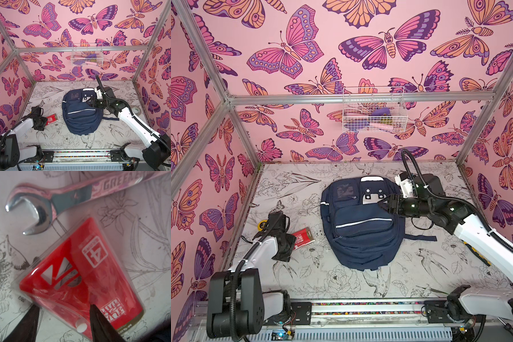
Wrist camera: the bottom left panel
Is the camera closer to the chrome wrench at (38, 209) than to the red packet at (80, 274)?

Yes.

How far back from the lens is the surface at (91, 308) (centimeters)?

9.0

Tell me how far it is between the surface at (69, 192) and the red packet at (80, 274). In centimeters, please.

6.1

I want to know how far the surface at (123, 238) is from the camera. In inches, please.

4.1

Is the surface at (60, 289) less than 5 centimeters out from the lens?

No.

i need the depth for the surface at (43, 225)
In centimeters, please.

6.3

